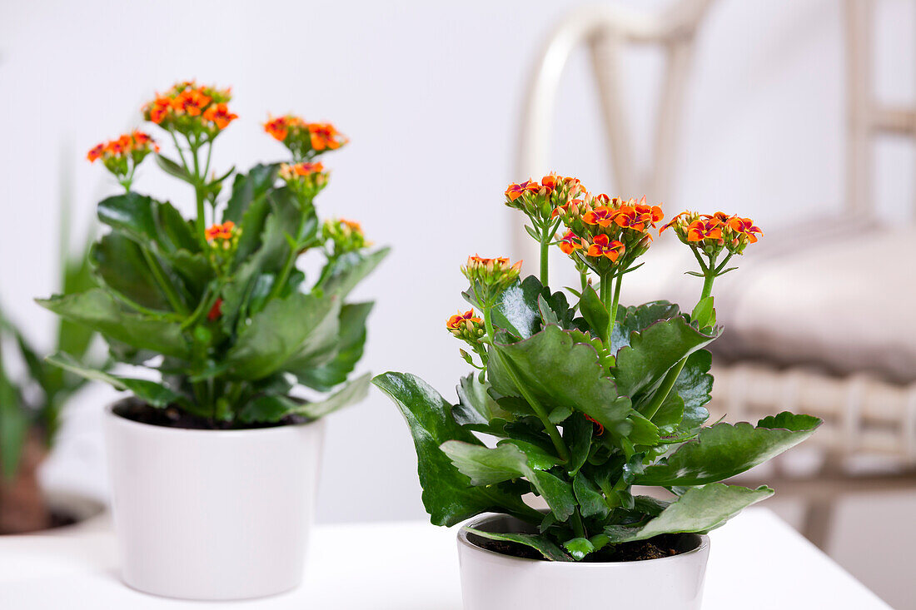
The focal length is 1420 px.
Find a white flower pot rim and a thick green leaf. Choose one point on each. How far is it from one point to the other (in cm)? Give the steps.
White flower pot rim: pixel (565, 564), depth ≈ 66.9 cm
Thick green leaf: pixel (729, 451), depth ≈ 69.4 cm
Difference in the image plane ≈ 9.7 cm
Depth difference = 69.4 − 66.9 = 2.5 cm
Total distance = √(difference in the image plane² + depth difference²) = √(9.7² + 2.5²) = 10.0 cm
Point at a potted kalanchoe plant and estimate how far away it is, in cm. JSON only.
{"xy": [219, 349], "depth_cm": 91.9}
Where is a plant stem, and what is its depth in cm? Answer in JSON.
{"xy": [684, 361], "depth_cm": 66.3}
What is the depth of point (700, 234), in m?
0.66
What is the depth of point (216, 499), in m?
0.86
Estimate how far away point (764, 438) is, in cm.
67.7
